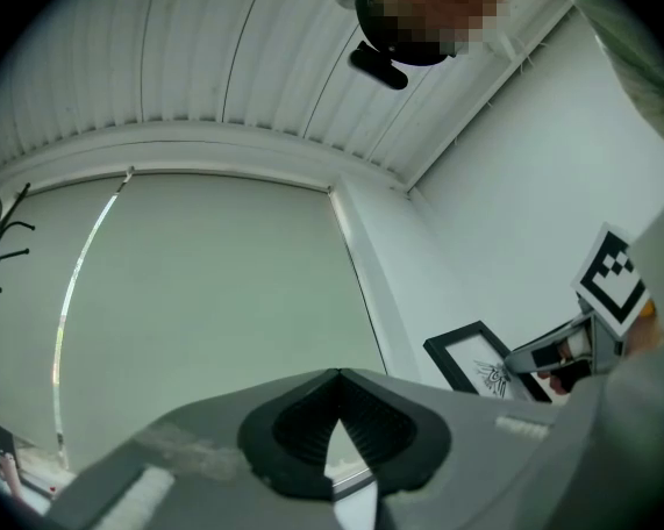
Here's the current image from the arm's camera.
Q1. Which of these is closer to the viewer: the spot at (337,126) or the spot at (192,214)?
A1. spot at (192,214)

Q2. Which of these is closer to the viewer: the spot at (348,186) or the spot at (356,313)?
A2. spot at (356,313)

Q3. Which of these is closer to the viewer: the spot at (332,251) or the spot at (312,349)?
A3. spot at (312,349)

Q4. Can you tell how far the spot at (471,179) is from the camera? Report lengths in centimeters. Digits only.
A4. 137.4

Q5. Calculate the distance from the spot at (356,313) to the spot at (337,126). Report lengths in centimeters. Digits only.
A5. 154.2

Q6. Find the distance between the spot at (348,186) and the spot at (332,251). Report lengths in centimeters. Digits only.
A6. 61.3

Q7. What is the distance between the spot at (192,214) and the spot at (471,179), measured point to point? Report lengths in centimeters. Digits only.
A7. 231.0

